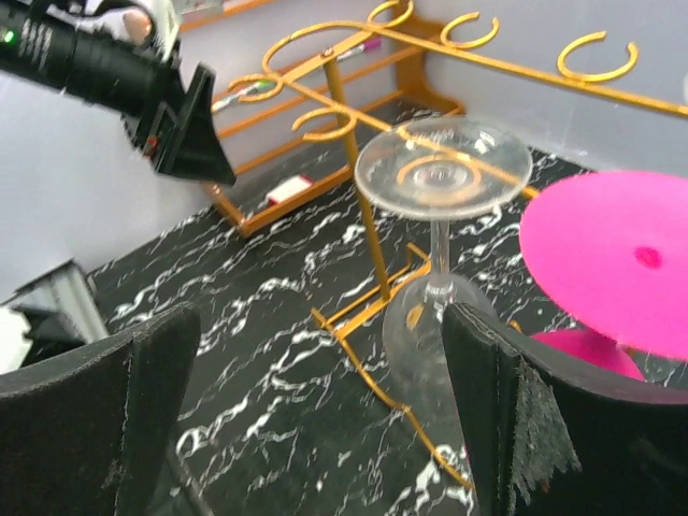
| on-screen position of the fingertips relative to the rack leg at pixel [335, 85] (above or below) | below |
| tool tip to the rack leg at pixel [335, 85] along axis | 20.3 centimetres |
